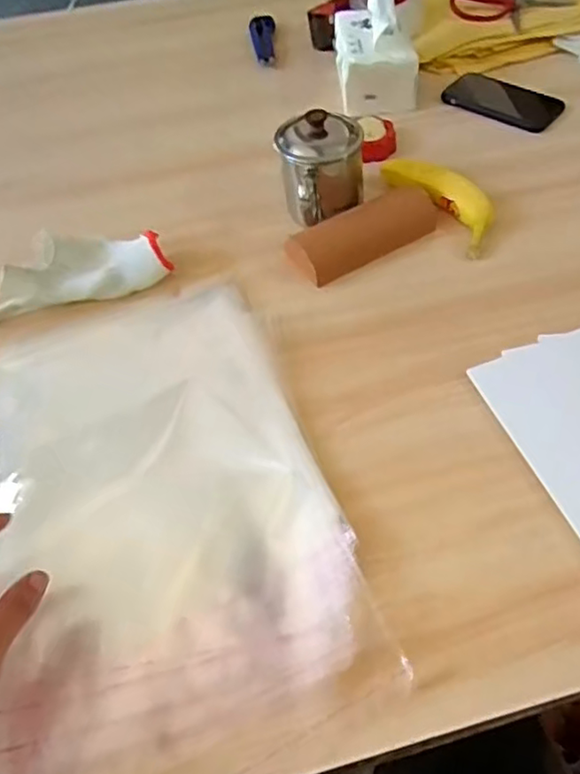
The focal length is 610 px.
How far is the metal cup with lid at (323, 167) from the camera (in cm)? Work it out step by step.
Edge pixels: (314, 108), (314, 225)
True span across the line of sight ≈ 12.4 cm
Span in the image = 225 − 108 = 117 px
Depth = focal length × true span ÷ span in the image = 610 × 12.4 ÷ 117 = 64.6 cm
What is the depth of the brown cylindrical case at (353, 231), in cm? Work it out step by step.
Edge pixels: (295, 267), (432, 199)
True span across the line of sight ≈ 16.0 cm
Span in the image = √((432 − 295)² + (267 − 199)²) = 153 px
Depth = focal length × true span ÷ span in the image = 610 × 16.0 ÷ 153 = 63.8 cm
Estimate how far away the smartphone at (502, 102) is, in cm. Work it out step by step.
Edge pixels: (449, 84), (557, 119)
True span across the line of sight ≈ 14.9 cm
Span in the image = √((557 − 449)² + (119 − 84)²) = 114 px
Depth = focal length × true span ÷ span in the image = 610 × 14.9 ÷ 114 = 79.7 cm
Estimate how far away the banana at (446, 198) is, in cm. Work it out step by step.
Edge pixels: (382, 163), (481, 251)
True span across the line of sight ≈ 14.6 cm
Span in the image = √((481 − 382)² + (251 − 163)²) = 132 px
Depth = focal length × true span ÷ span in the image = 610 × 14.6 ÷ 132 = 67.5 cm
